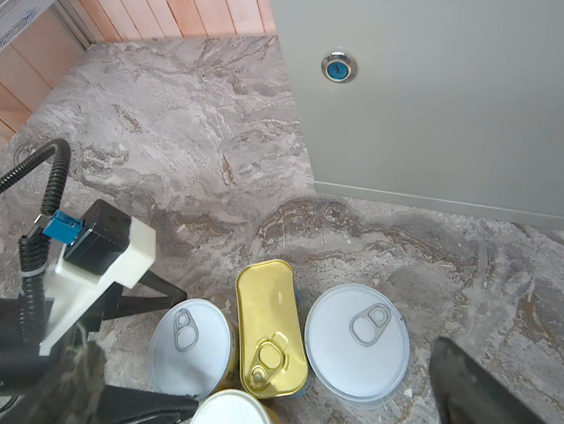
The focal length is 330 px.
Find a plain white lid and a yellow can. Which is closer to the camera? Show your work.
Plain white lid: pixel (363, 371), depth ≈ 23.3 cm
Yellow can: pixel (274, 367), depth ≈ 26.2 cm
Comparison: 23.3 < 26.2
Closer to the camera: plain white lid
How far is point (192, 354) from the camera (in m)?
0.27
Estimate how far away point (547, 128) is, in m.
0.23
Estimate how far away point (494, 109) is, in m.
0.23
